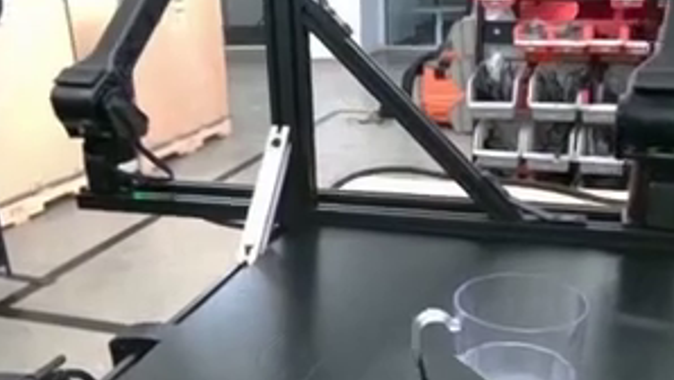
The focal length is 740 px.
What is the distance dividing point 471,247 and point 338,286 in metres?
0.145

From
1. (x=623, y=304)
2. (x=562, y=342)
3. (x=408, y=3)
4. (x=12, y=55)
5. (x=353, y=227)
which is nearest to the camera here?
(x=562, y=342)

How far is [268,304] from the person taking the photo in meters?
0.588

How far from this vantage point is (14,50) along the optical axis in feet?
10.426

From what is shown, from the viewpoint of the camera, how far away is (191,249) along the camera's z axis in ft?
10.155

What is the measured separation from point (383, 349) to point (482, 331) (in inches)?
5.47

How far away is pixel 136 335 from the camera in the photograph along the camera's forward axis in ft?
1.778

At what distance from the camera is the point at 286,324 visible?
1.813 feet

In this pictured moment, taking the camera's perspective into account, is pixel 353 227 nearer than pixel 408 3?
Yes

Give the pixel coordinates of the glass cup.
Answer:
[521, 353]

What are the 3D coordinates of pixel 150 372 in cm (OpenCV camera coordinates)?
(-12.8, 12.5, 49.5)

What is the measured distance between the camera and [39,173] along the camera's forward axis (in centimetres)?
335.0

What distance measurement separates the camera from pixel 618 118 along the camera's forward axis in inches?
26.16

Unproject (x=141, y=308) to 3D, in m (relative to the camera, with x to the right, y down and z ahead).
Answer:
(-0.688, 0.420, 2.554)

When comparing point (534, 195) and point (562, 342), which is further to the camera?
point (534, 195)

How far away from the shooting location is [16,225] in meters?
3.382

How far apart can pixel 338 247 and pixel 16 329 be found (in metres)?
2.110

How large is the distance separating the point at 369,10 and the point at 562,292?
14.731 feet
